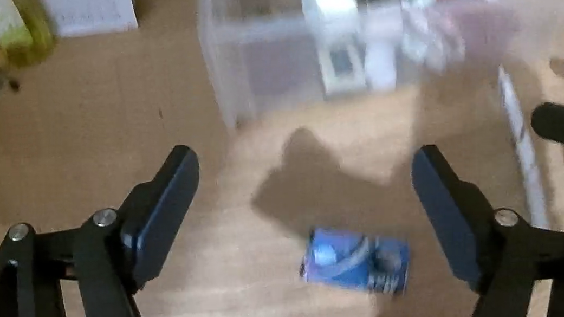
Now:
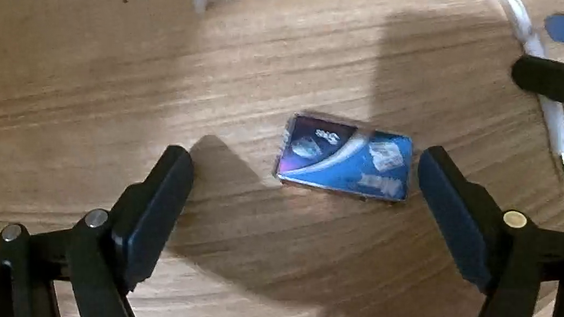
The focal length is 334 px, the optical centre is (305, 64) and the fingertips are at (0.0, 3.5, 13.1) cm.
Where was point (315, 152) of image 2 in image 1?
[334, 255]
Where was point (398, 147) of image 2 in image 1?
[400, 248]
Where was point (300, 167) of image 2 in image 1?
[322, 267]
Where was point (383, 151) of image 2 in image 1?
[389, 254]
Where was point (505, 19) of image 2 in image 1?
[502, 120]
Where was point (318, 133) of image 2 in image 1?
[337, 241]
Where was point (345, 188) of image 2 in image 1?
[357, 284]
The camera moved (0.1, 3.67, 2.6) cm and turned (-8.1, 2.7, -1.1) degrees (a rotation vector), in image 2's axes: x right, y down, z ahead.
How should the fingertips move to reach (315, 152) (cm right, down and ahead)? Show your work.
Match in image 1: (334, 255)
Lens distortion: too large to triangulate
Depth ≈ 12.0 cm
Right of the camera = (x - centre x) × depth / focal length = (315 - 305) × 12.0 / 334 = 0.4 cm
Down from the camera = (y - centre y) × depth / focal length = (152 - 64) × 12.0 / 334 = 3.2 cm
From the fingertips = (right, down, depth) - fingertips = (0.4, 3.2, 12.0) - (0.0, 3.5, 13.1) = (0.4, -0.3, -1.1) cm
Is that point where the fingertips would close? yes
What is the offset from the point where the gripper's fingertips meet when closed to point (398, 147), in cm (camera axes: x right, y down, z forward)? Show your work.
Match in image 1: (400, 248)
Lens distortion: too large to triangulate
Depth ≈ 12.2 cm
Right of the camera ≈ 3.6 cm
Down from the camera ≈ 3.2 cm
From the fingertips = (right, down, depth) - fingertips = (3.6, 3.2, 12.2) - (0.0, 3.5, 13.1) = (3.6, -0.3, -0.9) cm
Is that point where the fingertips would close? maybe
